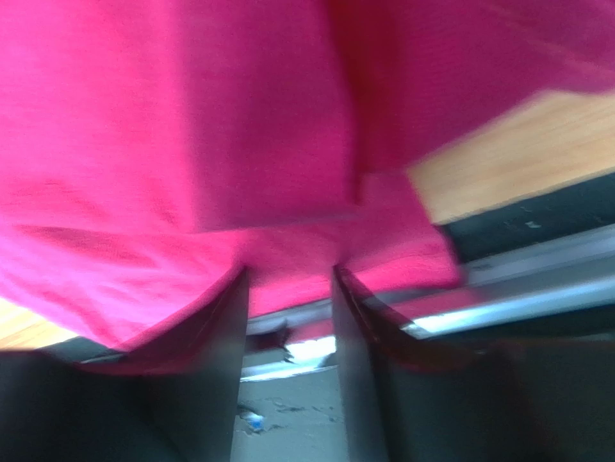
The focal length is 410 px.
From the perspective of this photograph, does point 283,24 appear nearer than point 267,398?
Yes

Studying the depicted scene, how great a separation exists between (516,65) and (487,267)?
2.93 inches

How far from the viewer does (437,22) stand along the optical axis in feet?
0.271

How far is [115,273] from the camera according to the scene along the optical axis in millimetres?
158

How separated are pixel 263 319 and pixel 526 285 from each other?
0.103 meters

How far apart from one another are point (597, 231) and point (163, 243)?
13.8 centimetres

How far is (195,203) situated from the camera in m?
0.123

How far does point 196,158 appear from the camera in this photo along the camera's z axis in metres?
0.111

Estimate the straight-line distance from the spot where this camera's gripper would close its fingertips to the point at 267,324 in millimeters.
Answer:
41

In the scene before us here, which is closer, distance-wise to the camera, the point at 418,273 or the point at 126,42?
the point at 126,42

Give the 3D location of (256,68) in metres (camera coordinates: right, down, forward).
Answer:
(-0.012, -0.036, 0.092)

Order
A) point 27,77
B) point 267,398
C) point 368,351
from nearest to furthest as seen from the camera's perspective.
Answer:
point 368,351 < point 27,77 < point 267,398

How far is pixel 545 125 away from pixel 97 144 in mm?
114

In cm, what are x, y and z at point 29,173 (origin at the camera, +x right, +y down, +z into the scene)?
(-8.6, -1.8, 12.3)

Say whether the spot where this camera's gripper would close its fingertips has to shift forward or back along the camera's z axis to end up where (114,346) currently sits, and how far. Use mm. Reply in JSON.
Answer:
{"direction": "forward", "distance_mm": 48}

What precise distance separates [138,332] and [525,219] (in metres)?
0.167

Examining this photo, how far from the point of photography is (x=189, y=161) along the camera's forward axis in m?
0.112

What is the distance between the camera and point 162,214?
129 mm

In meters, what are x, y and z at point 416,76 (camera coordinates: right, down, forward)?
(0.024, -0.034, 0.091)

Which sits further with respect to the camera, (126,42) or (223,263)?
(223,263)

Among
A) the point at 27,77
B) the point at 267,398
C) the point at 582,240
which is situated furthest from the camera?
the point at 267,398

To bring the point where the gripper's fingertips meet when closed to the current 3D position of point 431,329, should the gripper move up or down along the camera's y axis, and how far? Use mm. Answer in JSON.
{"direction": "down", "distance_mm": 19}

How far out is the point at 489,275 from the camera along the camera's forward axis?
0.467 ft

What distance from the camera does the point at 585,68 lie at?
0.086 m

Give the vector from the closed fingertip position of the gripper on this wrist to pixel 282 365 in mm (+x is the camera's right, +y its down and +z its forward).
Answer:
(-5, 44, 36)

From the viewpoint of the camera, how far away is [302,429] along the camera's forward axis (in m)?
0.223
